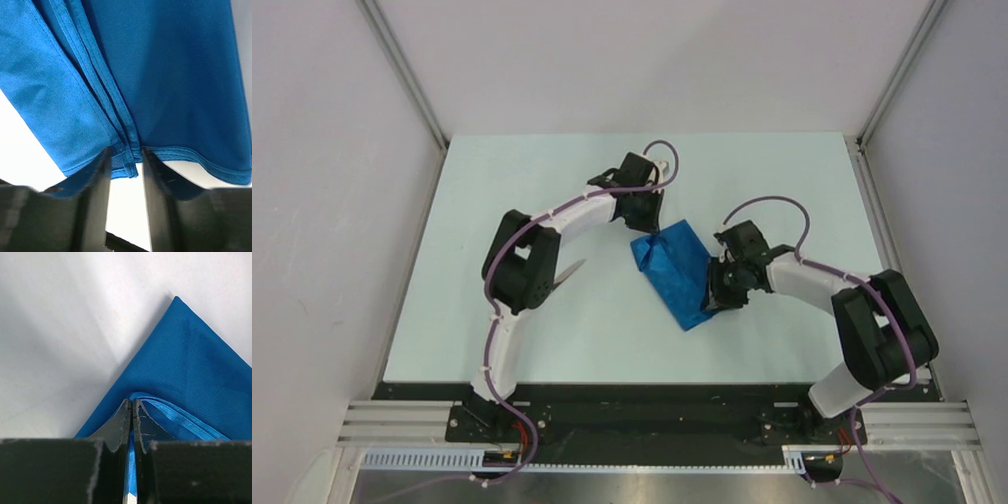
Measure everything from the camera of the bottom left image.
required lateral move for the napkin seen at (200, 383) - Right
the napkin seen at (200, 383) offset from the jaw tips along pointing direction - 1.4 inches
